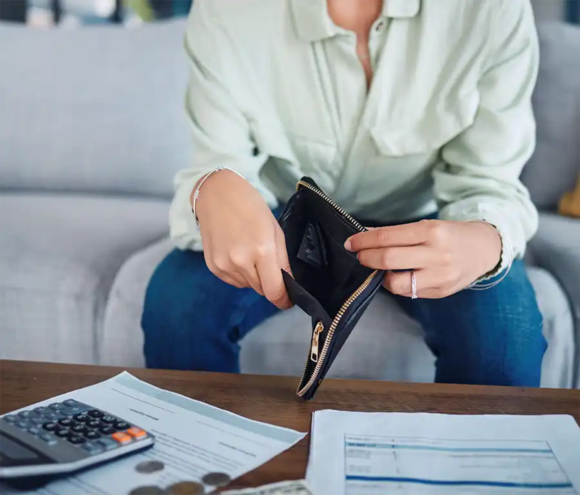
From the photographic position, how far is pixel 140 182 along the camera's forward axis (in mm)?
1403

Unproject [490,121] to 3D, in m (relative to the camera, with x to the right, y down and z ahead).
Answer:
(0.27, -0.17, 0.78)

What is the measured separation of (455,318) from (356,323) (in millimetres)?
169

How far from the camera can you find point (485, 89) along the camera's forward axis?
0.79m

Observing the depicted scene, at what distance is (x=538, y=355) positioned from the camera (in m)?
0.68

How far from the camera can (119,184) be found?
141cm

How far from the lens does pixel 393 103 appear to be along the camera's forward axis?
2.69 ft

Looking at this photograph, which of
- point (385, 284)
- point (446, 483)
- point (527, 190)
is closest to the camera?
point (446, 483)

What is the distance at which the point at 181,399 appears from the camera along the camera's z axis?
53cm

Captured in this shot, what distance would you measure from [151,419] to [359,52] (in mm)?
597

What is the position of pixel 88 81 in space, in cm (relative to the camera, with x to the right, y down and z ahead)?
(-48, -40, 139)

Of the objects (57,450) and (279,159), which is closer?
(57,450)

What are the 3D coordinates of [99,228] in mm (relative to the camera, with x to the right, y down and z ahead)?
(-354, -35, 1074)

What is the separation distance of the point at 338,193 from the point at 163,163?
2.08 ft

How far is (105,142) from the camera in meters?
1.38

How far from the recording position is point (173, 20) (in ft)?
4.93

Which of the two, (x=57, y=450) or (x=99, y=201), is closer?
(x=57, y=450)

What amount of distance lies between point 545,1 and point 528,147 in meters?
1.55

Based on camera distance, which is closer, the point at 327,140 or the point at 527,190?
the point at 327,140

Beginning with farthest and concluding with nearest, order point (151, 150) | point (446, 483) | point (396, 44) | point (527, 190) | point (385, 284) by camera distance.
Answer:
point (151, 150) > point (527, 190) > point (396, 44) > point (385, 284) > point (446, 483)

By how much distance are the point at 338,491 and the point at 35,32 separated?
142cm

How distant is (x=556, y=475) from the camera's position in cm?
42

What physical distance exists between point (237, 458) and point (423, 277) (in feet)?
0.83
